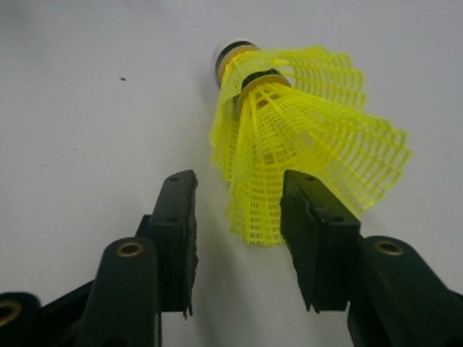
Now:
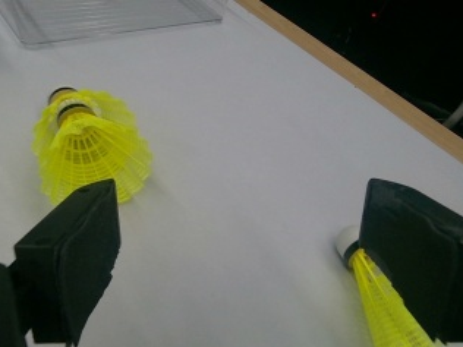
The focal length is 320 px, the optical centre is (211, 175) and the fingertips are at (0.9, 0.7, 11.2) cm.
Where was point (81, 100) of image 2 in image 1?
[273, 64]
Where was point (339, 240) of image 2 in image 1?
out of view
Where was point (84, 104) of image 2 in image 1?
[277, 72]
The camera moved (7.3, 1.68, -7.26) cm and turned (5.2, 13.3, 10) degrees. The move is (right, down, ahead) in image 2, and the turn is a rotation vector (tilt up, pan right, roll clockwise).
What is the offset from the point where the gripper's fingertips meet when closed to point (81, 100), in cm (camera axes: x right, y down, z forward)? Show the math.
Match in image 1: (273, 64)
Lens distortion: small
With the camera's turn undone = (273, 64) rotated by (-5.2, -13.3, -10) degrees = (181, 94)
Shift in x = 181 − 81 = 100 px
Pixels from centre = 181 − 211 = -30 px
Depth = (focal length × move right − pixels from centre × move ahead) / shift = (320 × 7.3 − (-30) × (-7.26)) / 100 = (2336 − 217.8) / 100 = 2118.2 / 100 = 21.2 cm
Right of the camera = (x − centre x) × depth / focal length = (81 − 211) × 21.2 / 320 = -8.6 cm
Down from the camera = (y − centre y) × depth / focal length = (100 − 175) × 21.2 / 320 = -5.0 cm
From the fingertips = (right, down, depth) − fingertips = (-8.6, -5.0, 21.2) − (0.9, 0.7, 11.2) = (-9.5, -5.7, 10.0) cm
Is that point where the fingertips would close? no
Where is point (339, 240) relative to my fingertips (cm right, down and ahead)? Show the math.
Match in image 1: out of view, so can't triangulate
Estimated depth ≈ 22.1 cm
Right of the camera = (x − centre x) × depth / focal length = (339 − 211) × 22.1 / 320 = 8.8 cm
Down from the camera = (y − centre y) × depth / focal length = (240 − 175) × 22.1 / 320 = 4.5 cm
From the fingertips = (right, down, depth) − fingertips = (8.8, 4.5, 22.1) − (0.9, 0.7, 11.2) = (7.9, 3.8, 10.9) cm
Is that point where the fingertips would close? no
